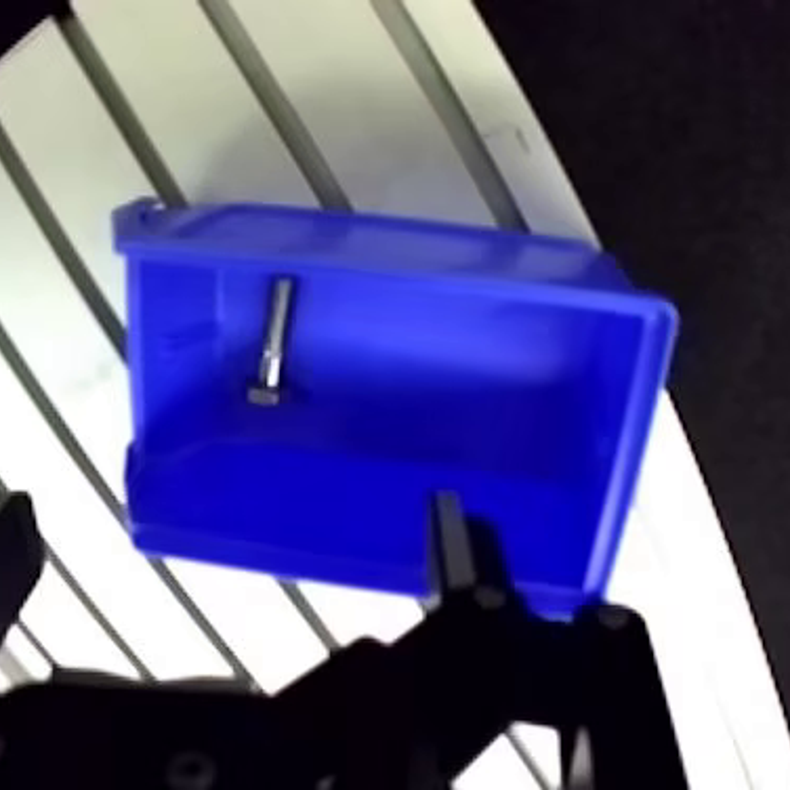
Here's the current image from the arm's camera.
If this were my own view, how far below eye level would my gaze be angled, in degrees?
66 deg.
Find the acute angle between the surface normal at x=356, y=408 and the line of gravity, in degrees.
10 deg.
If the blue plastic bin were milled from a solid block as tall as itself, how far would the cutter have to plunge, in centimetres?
7 cm.
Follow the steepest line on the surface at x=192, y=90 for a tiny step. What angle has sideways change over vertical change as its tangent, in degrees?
90 deg.
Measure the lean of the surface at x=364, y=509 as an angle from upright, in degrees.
5 deg.
